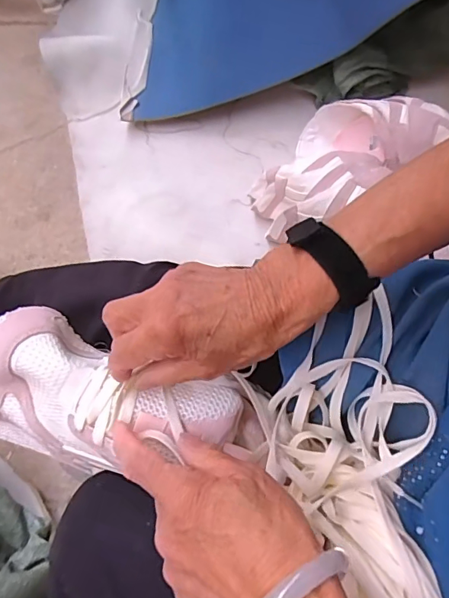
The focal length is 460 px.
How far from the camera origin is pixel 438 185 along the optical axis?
0.852 ft

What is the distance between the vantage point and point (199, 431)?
1.066 feet

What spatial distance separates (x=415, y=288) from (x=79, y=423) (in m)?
0.270

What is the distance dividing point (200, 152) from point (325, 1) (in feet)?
1.714

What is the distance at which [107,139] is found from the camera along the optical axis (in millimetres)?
857

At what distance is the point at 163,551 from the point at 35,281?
419mm

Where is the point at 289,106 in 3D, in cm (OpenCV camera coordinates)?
(12.4, -37.1, 84.9)

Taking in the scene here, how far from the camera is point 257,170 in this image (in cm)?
83.4

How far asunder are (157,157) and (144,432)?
0.643 m

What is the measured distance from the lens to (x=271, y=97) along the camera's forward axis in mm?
851

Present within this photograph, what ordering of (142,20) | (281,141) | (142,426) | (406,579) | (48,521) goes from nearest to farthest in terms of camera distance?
(406,579) → (142,426) → (48,521) → (281,141) → (142,20)

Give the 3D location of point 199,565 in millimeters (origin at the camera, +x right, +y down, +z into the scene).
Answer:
(-13, 132, 245)

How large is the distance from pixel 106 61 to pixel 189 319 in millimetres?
802

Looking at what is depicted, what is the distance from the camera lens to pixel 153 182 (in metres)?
0.820

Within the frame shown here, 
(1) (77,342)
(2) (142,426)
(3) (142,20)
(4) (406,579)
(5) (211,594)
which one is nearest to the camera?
(5) (211,594)

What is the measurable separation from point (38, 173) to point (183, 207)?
0.298 m

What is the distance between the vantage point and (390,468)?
0.307m

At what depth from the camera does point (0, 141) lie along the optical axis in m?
0.867

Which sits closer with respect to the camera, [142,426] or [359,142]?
[142,426]

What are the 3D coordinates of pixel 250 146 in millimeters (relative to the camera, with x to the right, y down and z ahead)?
(48, -295, 857)

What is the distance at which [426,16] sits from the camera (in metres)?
0.701

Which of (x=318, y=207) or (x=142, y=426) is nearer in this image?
(x=142, y=426)
